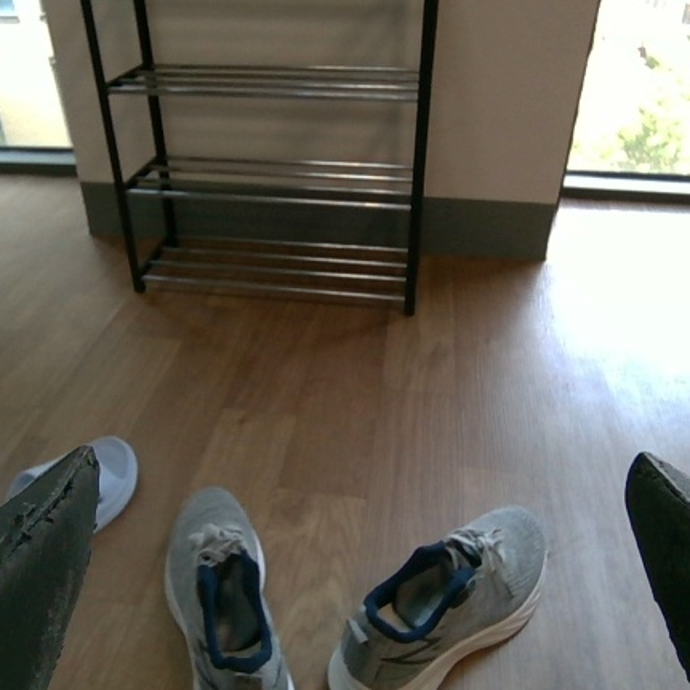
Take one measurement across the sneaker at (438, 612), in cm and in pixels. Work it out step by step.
Real size: about 9.6 cm
Endpoints: (403, 565), (468, 653)
Size in the image = sqrt((468 - 403)^2 + (653 - 565)^2) = 109 px
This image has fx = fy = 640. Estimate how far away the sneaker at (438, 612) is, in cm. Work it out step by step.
Depth = focal length * real size / size in the image = 640 * 9.6 / 109 = 56.4 cm
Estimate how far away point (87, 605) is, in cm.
63.9
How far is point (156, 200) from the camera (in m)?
1.287
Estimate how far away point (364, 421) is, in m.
0.863
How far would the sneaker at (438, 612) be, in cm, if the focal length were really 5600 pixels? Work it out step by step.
Depth = focal length * real size / size in the image = 5600 * 9.6 / 109 = 493.2 cm
